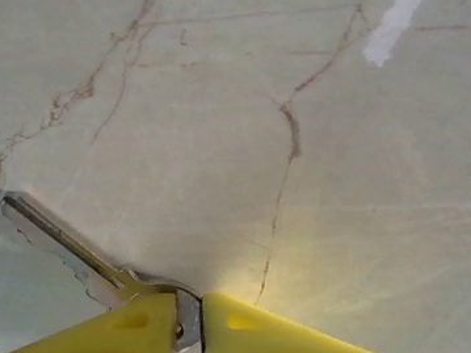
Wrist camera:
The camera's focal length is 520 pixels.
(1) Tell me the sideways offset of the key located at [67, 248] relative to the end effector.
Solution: Close to 2.1 cm to the left.
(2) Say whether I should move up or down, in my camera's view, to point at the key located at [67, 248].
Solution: Up.
